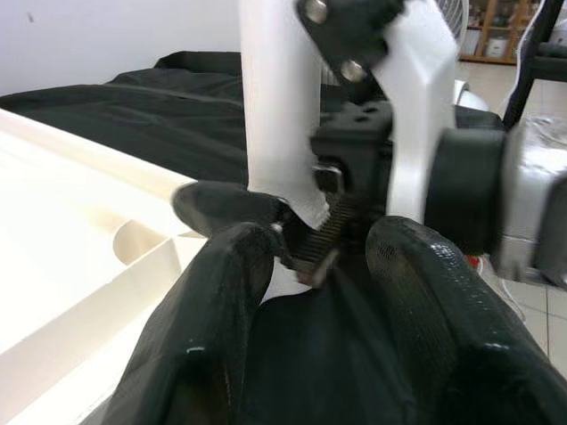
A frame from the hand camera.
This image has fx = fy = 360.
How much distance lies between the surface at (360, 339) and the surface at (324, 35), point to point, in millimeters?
About 144 millimeters apart.
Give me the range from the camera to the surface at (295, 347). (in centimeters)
It's about 18 centimeters away.
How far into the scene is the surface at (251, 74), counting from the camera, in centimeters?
The depth is 16 centimeters.
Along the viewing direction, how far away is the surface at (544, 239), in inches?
Close to 4 inches.
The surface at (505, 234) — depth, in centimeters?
I'd say 11 centimeters.
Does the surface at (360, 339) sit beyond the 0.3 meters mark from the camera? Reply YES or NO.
NO.
